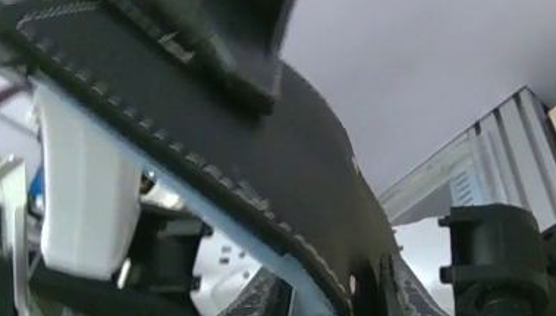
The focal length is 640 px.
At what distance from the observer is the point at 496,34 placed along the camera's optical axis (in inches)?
26.69

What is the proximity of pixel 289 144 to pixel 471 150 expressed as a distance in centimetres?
63.7

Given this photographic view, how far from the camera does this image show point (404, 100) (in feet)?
2.451

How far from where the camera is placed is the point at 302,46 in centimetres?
71.1

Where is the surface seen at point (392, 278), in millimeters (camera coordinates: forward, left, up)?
(124, -23, -24)

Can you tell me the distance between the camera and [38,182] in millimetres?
576

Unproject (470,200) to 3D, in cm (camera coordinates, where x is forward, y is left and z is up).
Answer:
(69.4, -21.7, -4.8)

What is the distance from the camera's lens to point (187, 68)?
0.138 metres

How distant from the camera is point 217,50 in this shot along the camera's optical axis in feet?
0.468

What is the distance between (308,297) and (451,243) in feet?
1.171

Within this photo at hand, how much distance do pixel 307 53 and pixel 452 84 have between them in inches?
6.82

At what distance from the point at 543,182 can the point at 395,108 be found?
0.677 ft

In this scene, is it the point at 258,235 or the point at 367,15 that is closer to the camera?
the point at 258,235

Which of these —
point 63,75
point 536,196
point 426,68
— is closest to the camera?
point 63,75

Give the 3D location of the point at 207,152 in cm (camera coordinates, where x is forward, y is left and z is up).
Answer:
(11.4, 1.2, 0.1)

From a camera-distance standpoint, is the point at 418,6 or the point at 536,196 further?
the point at 418,6

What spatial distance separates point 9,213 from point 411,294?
54.2cm

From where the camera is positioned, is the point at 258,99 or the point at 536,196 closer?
the point at 258,99

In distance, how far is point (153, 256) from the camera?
494mm

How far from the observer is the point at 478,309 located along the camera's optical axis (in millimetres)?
432

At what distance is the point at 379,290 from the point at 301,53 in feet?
1.990

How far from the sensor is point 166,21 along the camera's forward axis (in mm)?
150

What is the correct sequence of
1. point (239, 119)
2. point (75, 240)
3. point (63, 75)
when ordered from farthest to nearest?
point (75, 240) > point (239, 119) > point (63, 75)
